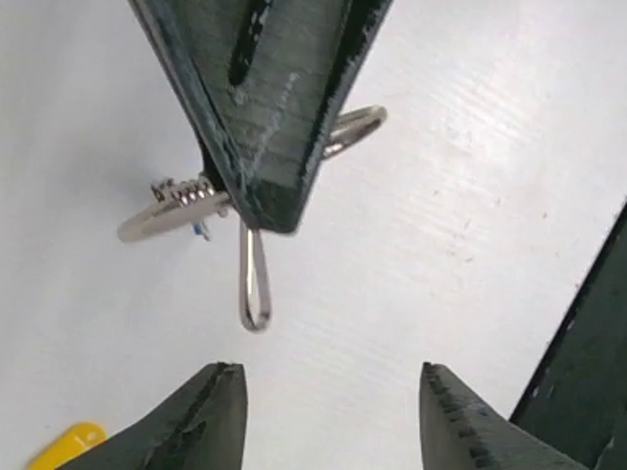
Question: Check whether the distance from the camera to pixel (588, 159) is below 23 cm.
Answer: no

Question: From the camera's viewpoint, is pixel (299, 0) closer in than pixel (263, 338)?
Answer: yes

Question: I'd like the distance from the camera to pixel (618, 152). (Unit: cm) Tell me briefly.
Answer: It's roughly 39.1 cm from the lens.

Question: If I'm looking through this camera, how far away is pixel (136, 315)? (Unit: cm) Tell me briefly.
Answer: The camera is 36.6 cm from pixel (136, 315).

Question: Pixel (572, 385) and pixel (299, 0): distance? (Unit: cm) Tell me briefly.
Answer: Roughly 33.4 cm in a straight line.

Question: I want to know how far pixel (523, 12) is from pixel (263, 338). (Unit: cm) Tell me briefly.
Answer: The distance is about 21.7 cm.

